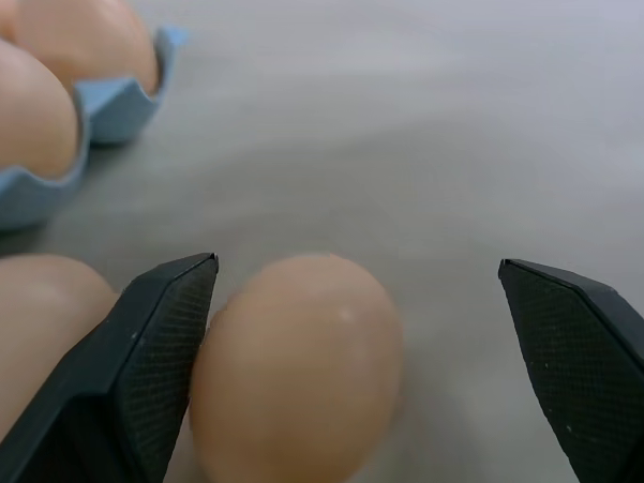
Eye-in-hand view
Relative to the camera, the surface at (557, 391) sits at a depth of 3.0in.
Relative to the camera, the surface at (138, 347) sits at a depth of 2.5in.
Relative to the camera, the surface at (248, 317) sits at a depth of 3.0in.
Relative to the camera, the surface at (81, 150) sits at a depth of 5.1in.
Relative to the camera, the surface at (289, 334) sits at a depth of 2.9in.
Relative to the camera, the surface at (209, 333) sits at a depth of 3.2in.
